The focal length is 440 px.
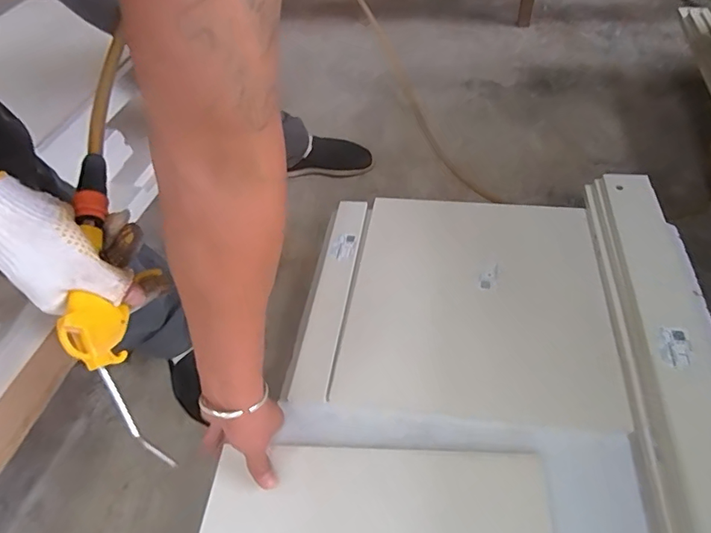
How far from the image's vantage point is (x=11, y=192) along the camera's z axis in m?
0.37

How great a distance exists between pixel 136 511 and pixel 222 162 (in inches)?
22.13

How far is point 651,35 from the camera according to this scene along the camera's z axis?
1302mm

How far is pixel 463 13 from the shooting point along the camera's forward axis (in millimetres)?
1415

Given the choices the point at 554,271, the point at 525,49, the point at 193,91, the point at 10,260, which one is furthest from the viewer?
the point at 525,49

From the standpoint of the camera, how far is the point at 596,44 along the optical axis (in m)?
1.25

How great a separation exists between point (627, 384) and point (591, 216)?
11.56 inches

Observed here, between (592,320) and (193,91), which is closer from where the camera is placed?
(193,91)

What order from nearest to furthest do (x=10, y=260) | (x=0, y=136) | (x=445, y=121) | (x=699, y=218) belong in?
(x=10, y=260)
(x=0, y=136)
(x=699, y=218)
(x=445, y=121)

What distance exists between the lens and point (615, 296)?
22.92 inches

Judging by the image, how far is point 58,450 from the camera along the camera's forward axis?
2.354 ft

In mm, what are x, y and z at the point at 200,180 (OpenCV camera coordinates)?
(-109, -62, 329)

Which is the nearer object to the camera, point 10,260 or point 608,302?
point 10,260

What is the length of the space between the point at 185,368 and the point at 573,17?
1494 mm

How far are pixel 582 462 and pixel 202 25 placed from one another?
1.845ft

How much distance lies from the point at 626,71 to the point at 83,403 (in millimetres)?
1433

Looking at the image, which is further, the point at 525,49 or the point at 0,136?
the point at 525,49

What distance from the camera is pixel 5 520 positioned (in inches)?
26.22

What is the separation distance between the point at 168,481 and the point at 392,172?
73.4 centimetres

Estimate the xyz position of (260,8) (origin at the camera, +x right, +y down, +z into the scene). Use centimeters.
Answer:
(-5.2, -14.4, 25.3)

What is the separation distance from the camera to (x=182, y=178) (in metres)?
0.33

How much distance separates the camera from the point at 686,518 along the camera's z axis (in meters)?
0.41

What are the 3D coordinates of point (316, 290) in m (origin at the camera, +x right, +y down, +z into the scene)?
(-0.057, 0.038, 0.702)
